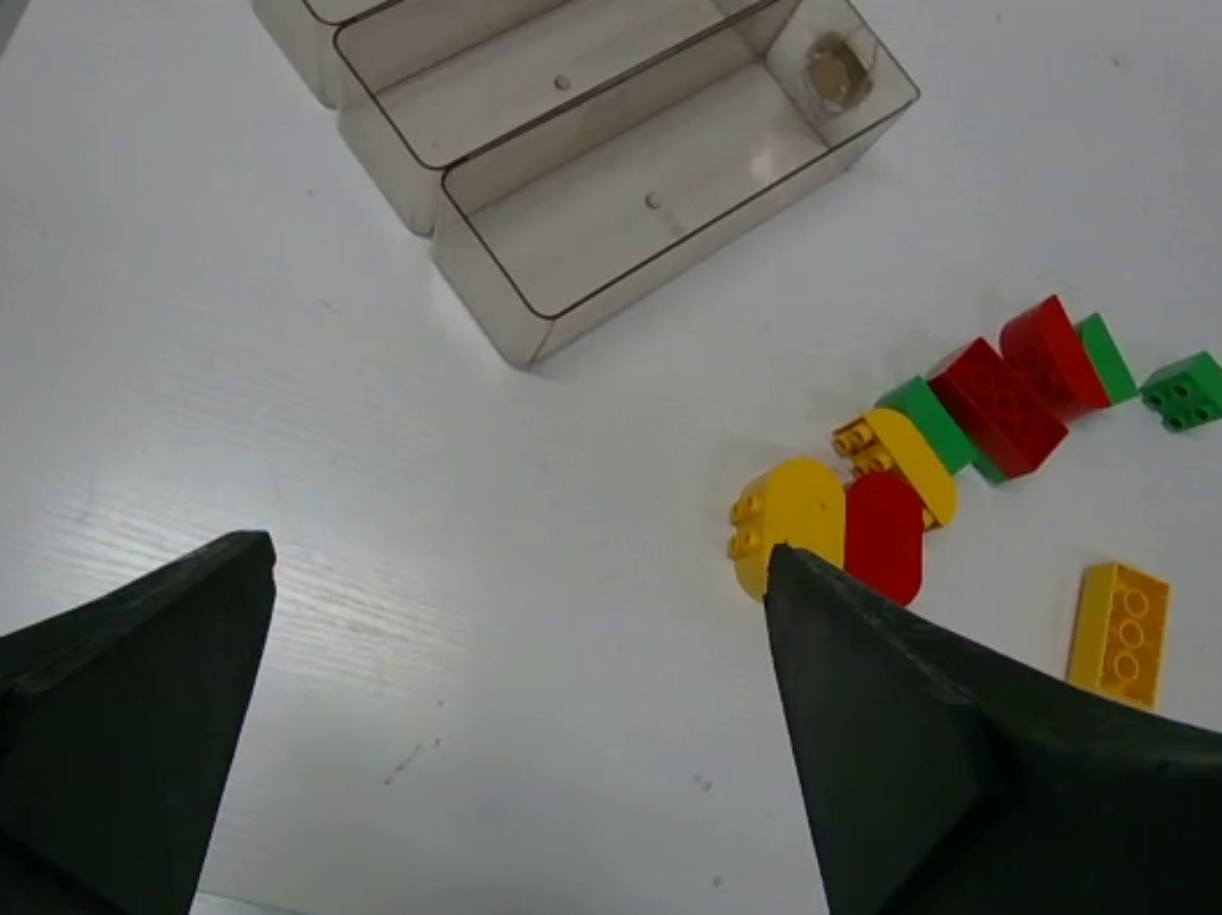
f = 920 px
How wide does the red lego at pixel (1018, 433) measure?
Just about 3.8cm.
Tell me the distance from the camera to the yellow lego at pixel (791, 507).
I'd say 39.9cm.
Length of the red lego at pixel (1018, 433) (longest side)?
around 6.5cm
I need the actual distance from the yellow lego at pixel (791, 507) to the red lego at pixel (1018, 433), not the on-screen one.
roughly 12.8cm
